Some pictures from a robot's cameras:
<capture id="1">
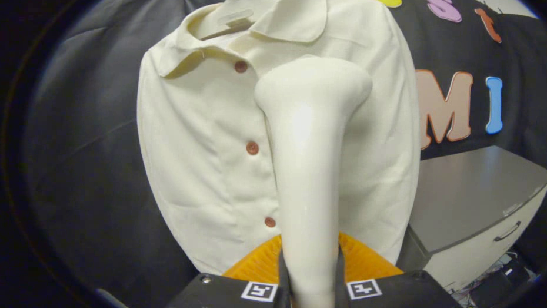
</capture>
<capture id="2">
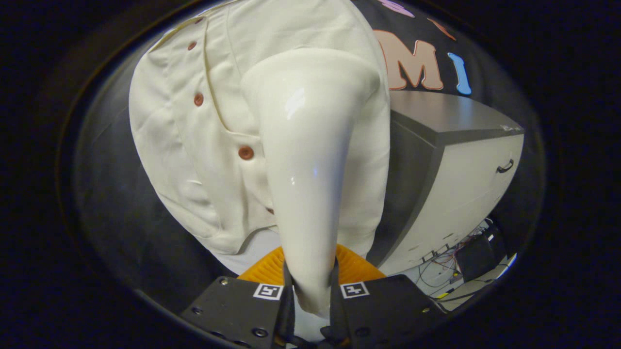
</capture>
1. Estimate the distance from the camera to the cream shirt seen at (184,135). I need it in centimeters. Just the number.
12.8
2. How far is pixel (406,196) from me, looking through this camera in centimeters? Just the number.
17.3
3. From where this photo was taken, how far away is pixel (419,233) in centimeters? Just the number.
22.0
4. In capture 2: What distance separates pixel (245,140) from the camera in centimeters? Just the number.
13.5
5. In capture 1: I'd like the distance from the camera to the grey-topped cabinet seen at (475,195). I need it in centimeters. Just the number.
20.8
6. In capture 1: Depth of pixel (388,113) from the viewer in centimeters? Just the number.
16.8
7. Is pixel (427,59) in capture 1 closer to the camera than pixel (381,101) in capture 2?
no
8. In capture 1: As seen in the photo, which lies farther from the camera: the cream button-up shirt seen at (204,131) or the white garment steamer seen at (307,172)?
cream button-up shirt
